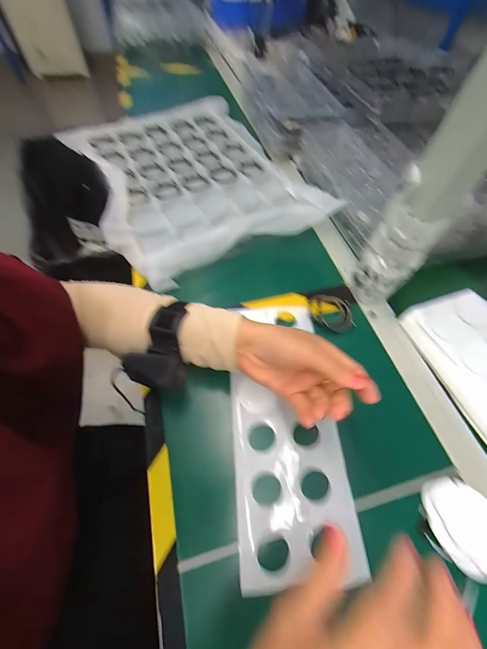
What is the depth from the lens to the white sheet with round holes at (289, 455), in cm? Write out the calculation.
Opposite edges: (270, 306), (289, 587)
Physical size across the view ≈ 30.5 cm
Size in the image = √((289 - 270)² + (587 - 306)²) = 282 px
Focal length ≈ 260 px
Distance from the camera = focal length × physical size / size in the image = 260 × 30.5 / 282 = 28.1 cm
